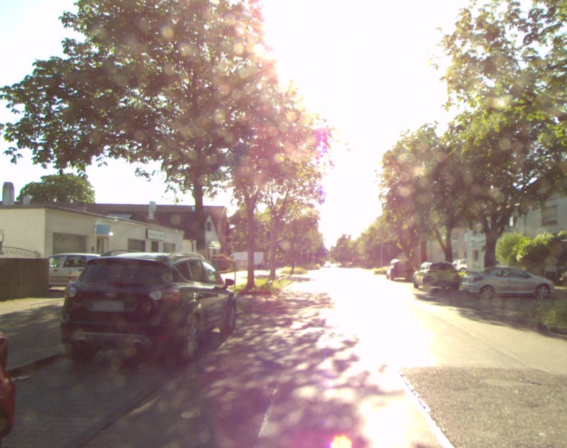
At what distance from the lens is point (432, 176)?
21.7 metres

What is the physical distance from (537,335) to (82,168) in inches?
490

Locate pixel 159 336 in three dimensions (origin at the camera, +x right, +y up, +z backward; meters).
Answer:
(-1.61, -1.50, -5.75)

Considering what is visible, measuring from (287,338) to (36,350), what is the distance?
454 centimetres

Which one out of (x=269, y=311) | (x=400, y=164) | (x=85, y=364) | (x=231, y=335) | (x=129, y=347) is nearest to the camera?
(x=129, y=347)

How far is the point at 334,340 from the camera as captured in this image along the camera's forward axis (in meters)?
8.54

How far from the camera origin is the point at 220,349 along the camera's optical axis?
8.26 m

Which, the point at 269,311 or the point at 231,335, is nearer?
the point at 231,335

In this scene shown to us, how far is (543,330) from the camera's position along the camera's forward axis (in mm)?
9293

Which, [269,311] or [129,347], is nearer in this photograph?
[129,347]

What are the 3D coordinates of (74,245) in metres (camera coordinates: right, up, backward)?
(-11.35, -1.28, -24.88)

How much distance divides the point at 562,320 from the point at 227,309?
7963 millimetres

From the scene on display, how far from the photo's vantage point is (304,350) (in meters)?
7.67

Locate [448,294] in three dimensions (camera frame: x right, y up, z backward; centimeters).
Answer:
(827, -352, -2030)

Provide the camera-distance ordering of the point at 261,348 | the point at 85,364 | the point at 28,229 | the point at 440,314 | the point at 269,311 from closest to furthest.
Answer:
the point at 85,364 → the point at 261,348 → the point at 440,314 → the point at 269,311 → the point at 28,229

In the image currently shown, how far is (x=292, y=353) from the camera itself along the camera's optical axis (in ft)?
24.6

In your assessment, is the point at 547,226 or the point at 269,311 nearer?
the point at 269,311

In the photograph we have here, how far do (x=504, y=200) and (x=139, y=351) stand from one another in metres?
18.1

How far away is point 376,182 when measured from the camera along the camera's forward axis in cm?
3453

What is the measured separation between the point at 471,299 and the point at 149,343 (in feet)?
51.3

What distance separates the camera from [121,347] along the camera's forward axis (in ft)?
18.8

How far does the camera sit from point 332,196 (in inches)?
1069

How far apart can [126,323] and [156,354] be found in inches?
23.0
